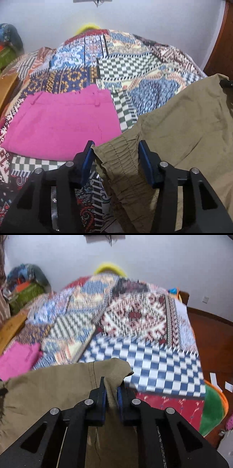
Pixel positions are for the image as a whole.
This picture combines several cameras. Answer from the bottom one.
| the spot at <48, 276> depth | 113.5cm |
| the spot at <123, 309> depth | 32.4cm |
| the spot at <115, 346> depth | 24.1cm |
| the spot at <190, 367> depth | 19.1cm |
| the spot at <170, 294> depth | 34.9cm |
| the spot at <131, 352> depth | 23.2cm |
